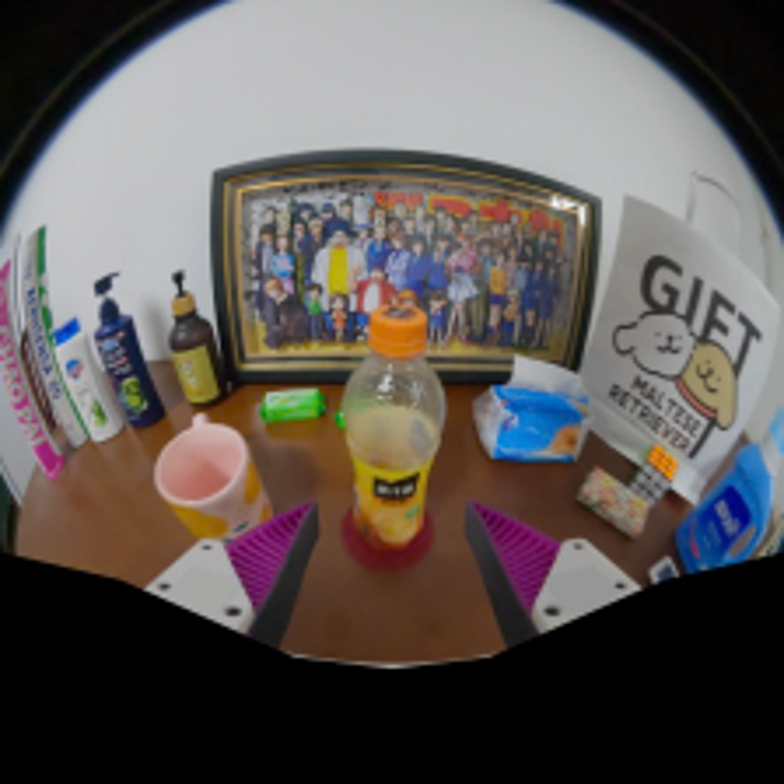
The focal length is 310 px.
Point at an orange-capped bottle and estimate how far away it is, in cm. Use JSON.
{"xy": [393, 404], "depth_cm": 16.3}
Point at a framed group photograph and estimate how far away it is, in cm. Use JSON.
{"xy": [498, 264], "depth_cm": 41.7}
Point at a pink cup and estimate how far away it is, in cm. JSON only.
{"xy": [208, 477], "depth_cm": 26.4}
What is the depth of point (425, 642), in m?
0.185
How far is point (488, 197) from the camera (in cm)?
37.1
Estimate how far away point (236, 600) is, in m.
0.062
